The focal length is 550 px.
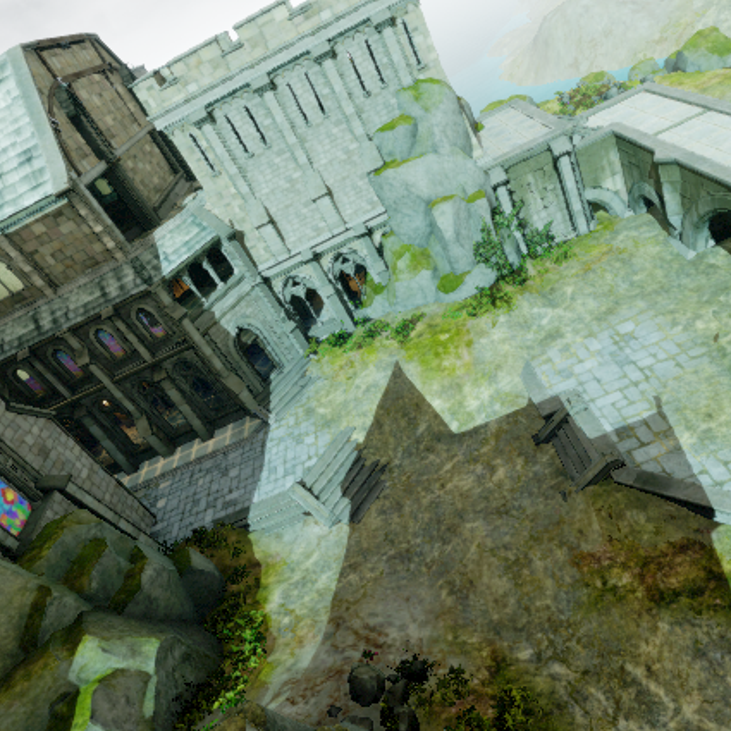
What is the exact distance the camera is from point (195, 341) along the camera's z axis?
92.9ft

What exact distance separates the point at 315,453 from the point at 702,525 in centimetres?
1603

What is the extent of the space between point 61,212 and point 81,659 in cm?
1888

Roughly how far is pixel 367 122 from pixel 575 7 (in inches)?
2542

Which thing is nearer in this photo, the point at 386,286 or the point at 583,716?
the point at 583,716

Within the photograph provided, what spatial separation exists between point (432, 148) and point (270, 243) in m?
9.80

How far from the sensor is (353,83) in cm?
2562

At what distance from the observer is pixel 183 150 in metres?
26.8

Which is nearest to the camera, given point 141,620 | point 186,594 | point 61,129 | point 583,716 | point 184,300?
point 583,716

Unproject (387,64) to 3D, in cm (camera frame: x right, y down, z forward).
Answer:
(108, -1449, 2526)

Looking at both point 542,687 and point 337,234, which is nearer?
point 542,687

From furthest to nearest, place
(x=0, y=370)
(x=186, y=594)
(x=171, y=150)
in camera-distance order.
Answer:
1. (x=171, y=150)
2. (x=0, y=370)
3. (x=186, y=594)

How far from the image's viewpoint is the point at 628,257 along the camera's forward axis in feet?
89.1

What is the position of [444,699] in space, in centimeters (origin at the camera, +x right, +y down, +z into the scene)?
(232, 964, 1689)

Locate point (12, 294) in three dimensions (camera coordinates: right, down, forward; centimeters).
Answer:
(-1764, -366, 2756)

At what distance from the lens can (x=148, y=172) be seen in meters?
32.3

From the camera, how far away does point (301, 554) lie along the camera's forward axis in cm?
2371

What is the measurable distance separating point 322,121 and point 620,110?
16.6 meters

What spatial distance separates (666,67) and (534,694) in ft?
159

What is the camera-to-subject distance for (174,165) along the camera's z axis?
1416 inches

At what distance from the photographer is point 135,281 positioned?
87.8 ft

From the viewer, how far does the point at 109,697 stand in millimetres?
16452

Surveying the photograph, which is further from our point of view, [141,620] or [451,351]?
[451,351]
